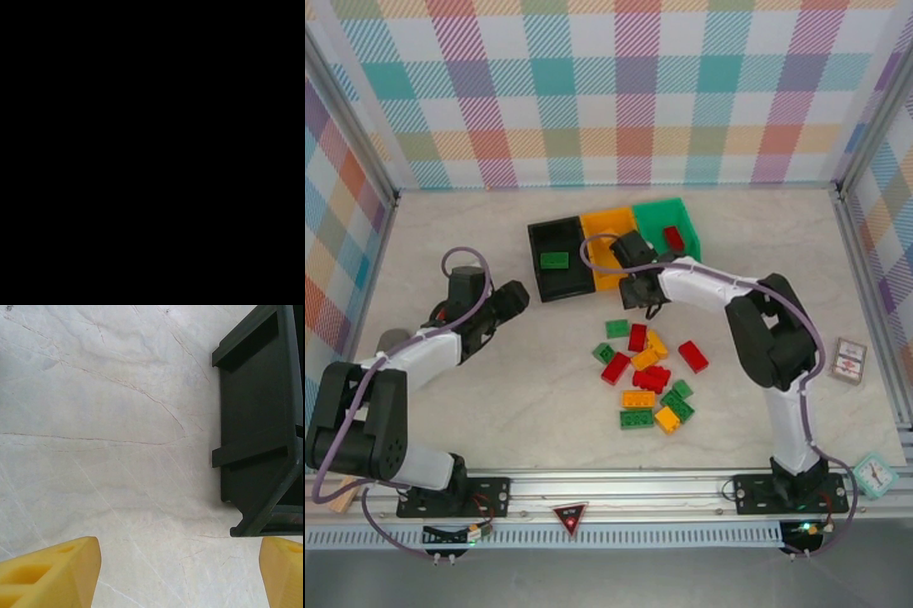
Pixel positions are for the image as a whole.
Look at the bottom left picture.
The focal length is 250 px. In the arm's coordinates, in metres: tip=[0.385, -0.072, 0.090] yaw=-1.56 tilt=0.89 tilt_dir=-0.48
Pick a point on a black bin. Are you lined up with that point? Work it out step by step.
Black bin: at (257, 431)
Spot straight below the gripper: (121, 545)
Error right in the image ≈ 0.072 m
Error up in the image ≈ 0.071 m
Image right, in the arm's axes = (cos(yaw), sin(yaw)) = (cos(-1.56), sin(-1.56)) = (0.011, -1.000)
Image up, in the arm's axes = (-sin(yaw), cos(yaw)) = (1.000, 0.011)
Move = error right · image right + error up · image up = 0.072 · (0.011, -1.000) + 0.071 · (1.000, 0.011) = (0.072, -0.071) m
Target = tip + move = (0.385, -0.072) + (0.072, -0.071) = (0.457, -0.143) m
Length of the move = √(0.072² + (-0.071)²) = 0.101 m
Lined up (within 0.02 m)? 0.101 ≥ 0.02, so no
